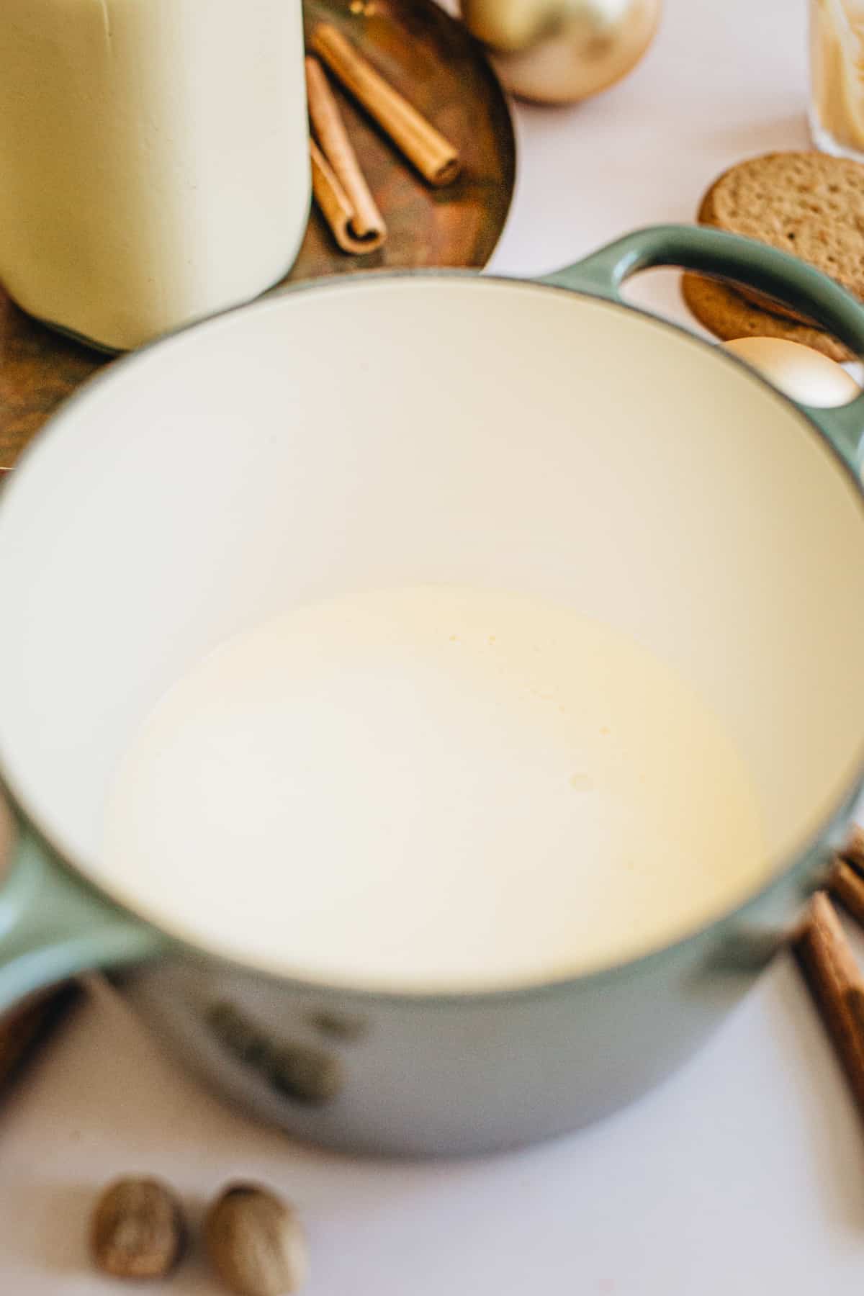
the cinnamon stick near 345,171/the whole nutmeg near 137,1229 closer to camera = The whole nutmeg.
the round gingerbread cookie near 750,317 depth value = 60 centimeters.
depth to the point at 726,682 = 53 centimeters.
